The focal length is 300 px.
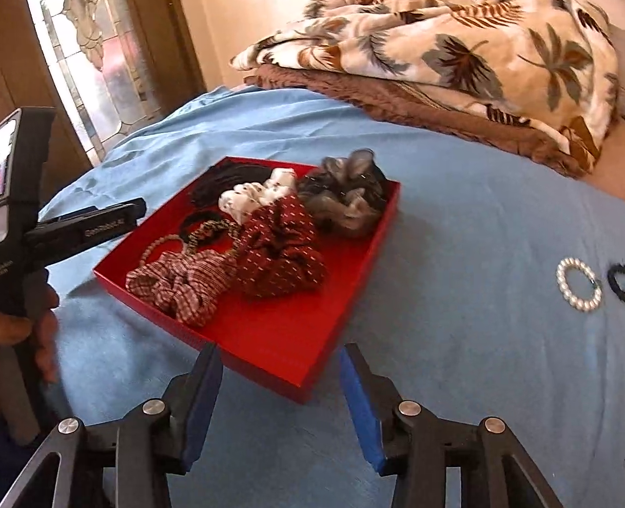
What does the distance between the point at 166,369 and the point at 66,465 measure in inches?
6.79

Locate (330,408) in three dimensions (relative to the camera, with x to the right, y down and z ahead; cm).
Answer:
(1.4, 10.0, 17.8)

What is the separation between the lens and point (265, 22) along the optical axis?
847mm

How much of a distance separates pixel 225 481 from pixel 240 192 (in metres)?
0.274

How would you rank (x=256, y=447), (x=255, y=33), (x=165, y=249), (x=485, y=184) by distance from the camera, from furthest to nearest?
(x=255, y=33)
(x=485, y=184)
(x=165, y=249)
(x=256, y=447)

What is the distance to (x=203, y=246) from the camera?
293mm

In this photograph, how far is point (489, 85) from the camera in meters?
0.373

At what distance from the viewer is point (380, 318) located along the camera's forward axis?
0.229m

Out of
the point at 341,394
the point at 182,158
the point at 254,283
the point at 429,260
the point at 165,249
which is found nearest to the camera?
the point at 341,394

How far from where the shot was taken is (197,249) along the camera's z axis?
0.946 feet

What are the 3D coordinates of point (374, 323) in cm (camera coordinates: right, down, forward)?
(4.8, 5.3, 22.5)

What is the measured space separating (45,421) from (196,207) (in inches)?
11.01

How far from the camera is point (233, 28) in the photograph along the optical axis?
0.921 metres

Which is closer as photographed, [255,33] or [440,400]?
[440,400]

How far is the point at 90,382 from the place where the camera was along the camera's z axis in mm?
191

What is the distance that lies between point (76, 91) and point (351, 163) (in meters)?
1.010

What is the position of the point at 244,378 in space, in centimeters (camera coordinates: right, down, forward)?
(-4.7, 8.8, 19.5)

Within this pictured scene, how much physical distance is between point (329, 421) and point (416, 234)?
0.201 meters

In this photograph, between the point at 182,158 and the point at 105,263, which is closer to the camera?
the point at 105,263

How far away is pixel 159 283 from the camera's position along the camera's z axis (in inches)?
8.58

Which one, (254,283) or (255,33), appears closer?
(254,283)

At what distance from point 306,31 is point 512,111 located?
47.8cm

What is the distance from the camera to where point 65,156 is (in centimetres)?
71.0
